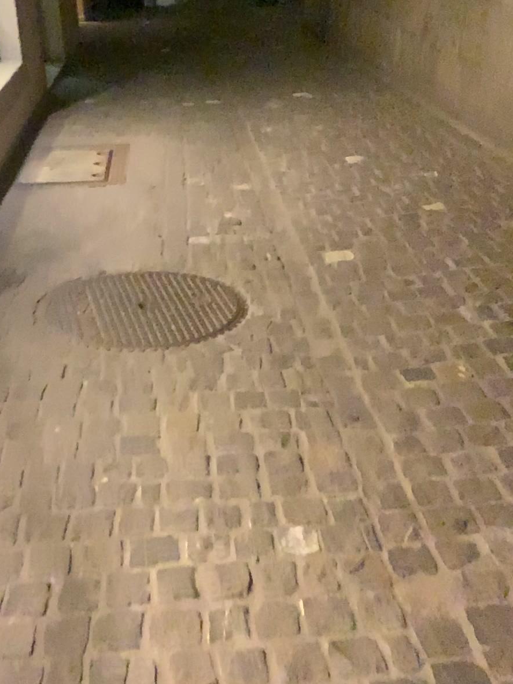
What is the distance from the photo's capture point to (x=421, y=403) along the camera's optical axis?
2.60 m

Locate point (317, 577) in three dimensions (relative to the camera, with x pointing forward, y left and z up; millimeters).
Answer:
(1968, -131, -502)

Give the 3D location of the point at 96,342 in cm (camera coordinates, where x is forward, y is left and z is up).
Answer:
(297, 52, 0)

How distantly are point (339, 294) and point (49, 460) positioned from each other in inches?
52.9

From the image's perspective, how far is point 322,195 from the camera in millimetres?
4387

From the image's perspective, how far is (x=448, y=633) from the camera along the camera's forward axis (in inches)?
71.2

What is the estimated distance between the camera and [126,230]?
3994 millimetres

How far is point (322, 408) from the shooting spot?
260 cm

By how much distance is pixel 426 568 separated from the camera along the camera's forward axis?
6.51ft

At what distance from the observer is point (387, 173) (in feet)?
15.2

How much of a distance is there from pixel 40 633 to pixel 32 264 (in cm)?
205

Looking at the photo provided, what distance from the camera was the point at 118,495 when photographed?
2.24 meters

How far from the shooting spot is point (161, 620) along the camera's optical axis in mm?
1860

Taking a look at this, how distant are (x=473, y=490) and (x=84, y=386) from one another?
45.8 inches

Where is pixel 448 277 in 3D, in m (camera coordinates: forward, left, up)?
(3.40, -0.70, 0.24)

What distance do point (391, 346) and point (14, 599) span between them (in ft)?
4.80
